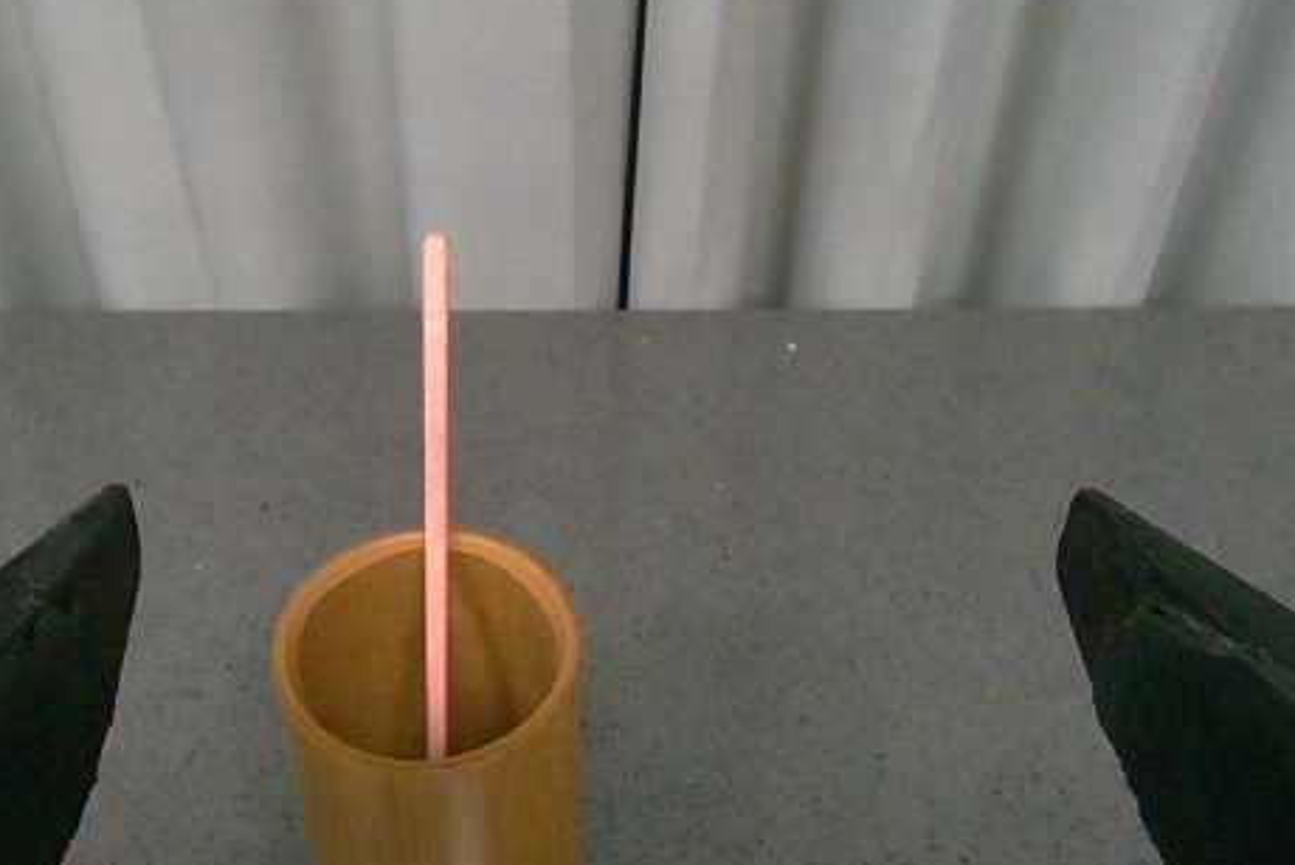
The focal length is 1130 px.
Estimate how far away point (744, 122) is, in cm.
61.5
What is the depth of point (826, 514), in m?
0.514
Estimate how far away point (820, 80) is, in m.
0.621
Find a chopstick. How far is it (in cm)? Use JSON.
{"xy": [434, 452], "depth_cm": 31.3}
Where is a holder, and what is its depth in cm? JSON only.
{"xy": [429, 787], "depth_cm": 25.7}
